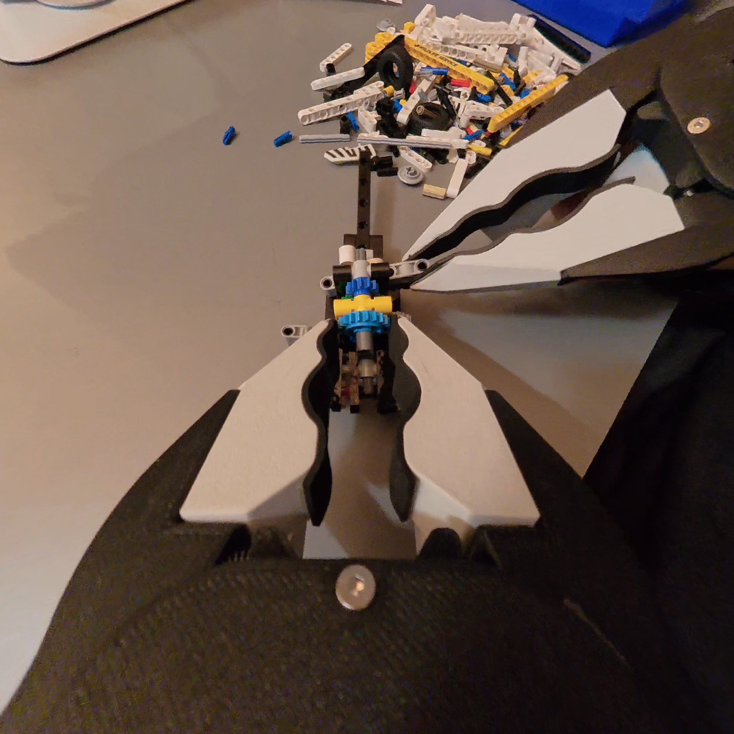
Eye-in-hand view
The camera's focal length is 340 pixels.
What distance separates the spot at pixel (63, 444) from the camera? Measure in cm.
16.5 centimetres.
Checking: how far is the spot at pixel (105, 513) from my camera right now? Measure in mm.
155 millimetres.
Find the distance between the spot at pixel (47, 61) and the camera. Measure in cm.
28.1 centimetres.
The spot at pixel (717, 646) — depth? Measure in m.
0.154 metres.
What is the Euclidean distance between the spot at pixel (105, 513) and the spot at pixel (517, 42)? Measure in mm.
476 millimetres.
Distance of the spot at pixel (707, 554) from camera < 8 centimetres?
No.
